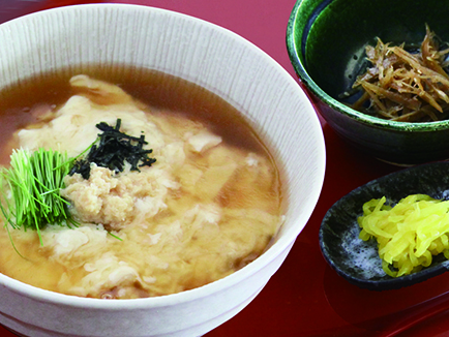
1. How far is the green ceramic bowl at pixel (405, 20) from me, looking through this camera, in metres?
0.539 m
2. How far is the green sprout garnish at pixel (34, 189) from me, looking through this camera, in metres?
0.418 m
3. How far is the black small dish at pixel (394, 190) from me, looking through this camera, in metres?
0.474 m
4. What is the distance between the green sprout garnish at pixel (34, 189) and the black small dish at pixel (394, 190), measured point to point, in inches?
6.6 in
